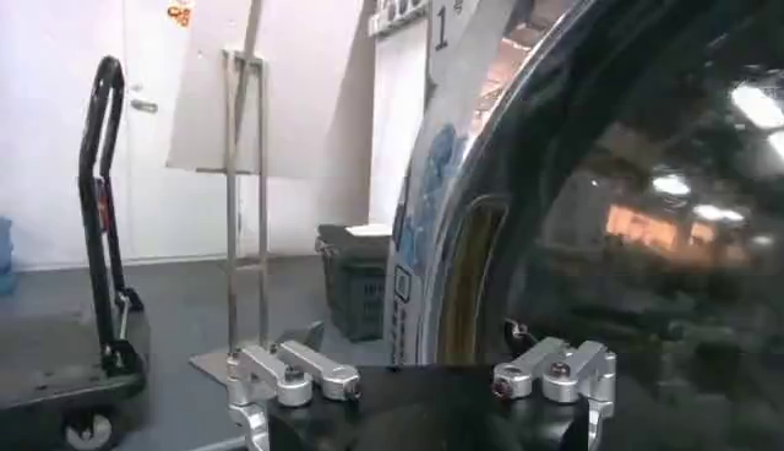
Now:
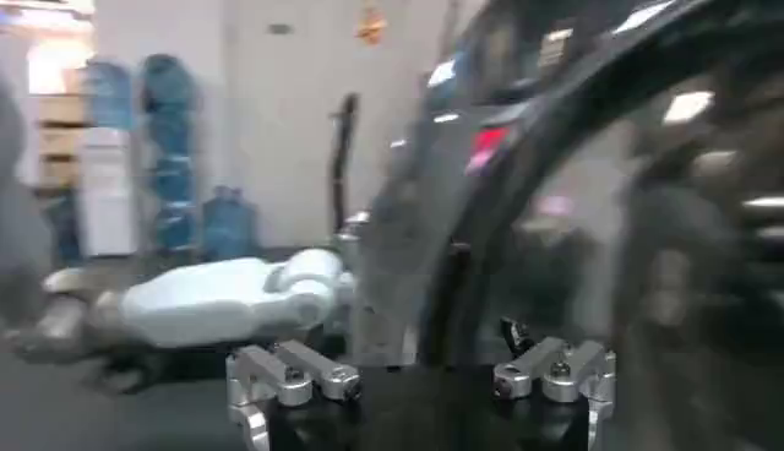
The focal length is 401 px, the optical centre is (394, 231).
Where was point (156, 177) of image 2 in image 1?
out of view
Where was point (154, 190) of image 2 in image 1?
out of view
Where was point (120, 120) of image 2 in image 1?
out of view
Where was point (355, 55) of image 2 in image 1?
[162, 36]
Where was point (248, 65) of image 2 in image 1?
out of view
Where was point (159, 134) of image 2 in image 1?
out of view
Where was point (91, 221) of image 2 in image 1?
out of view
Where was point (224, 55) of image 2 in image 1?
out of view
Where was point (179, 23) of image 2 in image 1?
out of view
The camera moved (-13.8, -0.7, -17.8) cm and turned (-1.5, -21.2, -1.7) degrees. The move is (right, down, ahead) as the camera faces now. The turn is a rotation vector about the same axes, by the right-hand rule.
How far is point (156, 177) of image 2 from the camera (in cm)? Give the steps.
Same point in image 1: out of view, so can't triangulate
Estimated depth ≈ 260.9 cm
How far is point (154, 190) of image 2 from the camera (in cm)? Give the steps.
Same point in image 1: out of view, so can't triangulate
Estimated depth ≈ 262.5 cm
